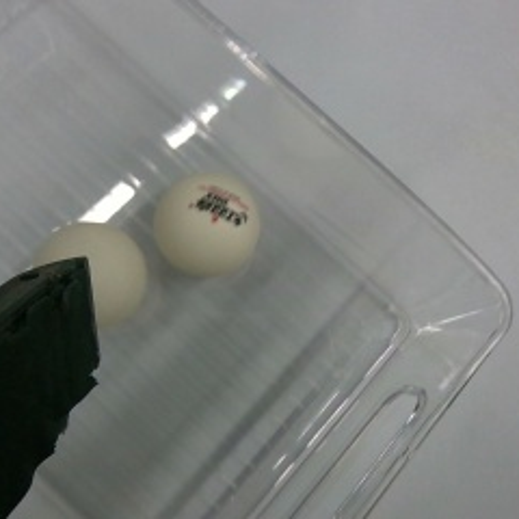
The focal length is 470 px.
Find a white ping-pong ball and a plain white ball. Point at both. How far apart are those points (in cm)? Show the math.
White ping-pong ball: pixel (208, 221), depth ≈ 16.1 cm
Plain white ball: pixel (94, 241), depth ≈ 17.8 cm
Gap across the image ≈ 4.7 cm
Depth gap = 17.8 - 16.1 = 1.7 cm
Distance = √(gap across the image² + depth gap²) = √(4.7² + 1.7²) = 5.0 cm
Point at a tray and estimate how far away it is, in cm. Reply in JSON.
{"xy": [24, 113], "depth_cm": 20.5}
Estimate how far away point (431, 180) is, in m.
0.22
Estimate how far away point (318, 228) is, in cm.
21.3
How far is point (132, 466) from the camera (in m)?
0.19
